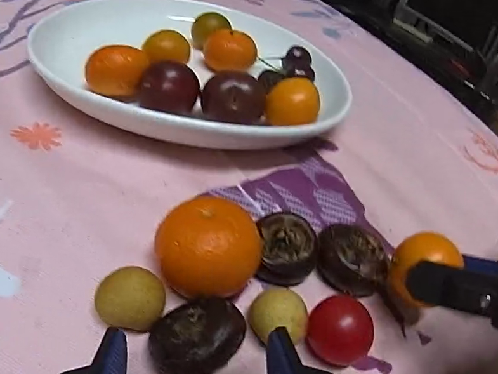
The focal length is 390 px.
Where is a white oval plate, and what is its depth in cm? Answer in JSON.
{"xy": [61, 43], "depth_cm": 27.6}
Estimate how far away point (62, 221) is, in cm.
18.2
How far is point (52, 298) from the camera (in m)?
0.157
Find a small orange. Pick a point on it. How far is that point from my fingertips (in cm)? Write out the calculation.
Where the fingertips would meet: at (194, 344), depth ≈ 13.1 cm
Small orange: at (209, 246), depth ≈ 14.9 cm
Forward = object depth - fingertip depth = 14.9 - 13.1 = 1.8 cm
Right of the fingertips ≈ 0.6 cm
Down from the fingertips ≈ -3.3 cm
Straight-line distance = sqrt(forward^2 + right^2 + down^2) = sqrt(1.8^2 + 0.6^2 + (-3.3)^2) = 3.8 cm
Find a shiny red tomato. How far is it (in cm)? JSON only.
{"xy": [339, 329], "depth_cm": 14.8}
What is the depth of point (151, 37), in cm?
26.5
